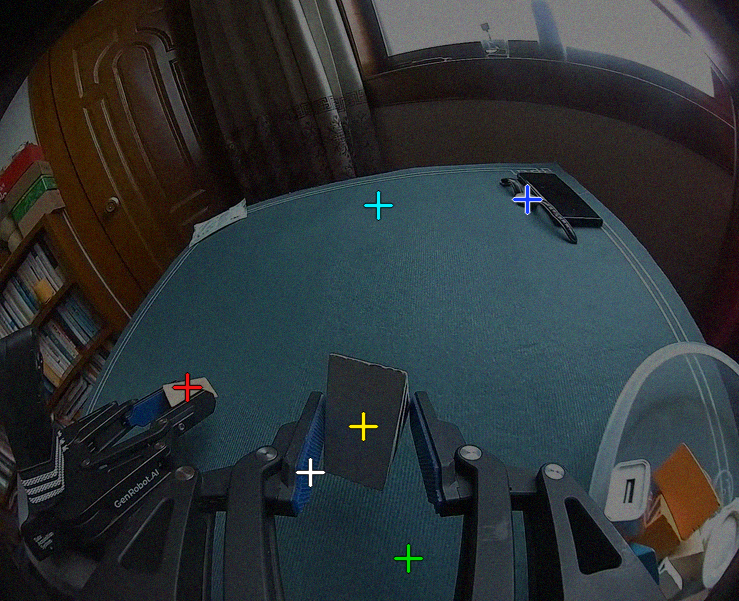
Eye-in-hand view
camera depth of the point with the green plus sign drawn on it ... 4.5 inches
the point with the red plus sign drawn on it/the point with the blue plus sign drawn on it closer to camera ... the point with the red plus sign drawn on it
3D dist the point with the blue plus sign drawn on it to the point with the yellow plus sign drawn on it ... 14.1 inches
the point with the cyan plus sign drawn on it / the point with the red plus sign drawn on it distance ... 13.3 inches
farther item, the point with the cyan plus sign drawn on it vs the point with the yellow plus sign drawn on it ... the point with the cyan plus sign drawn on it
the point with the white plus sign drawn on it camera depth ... 3.2 inches
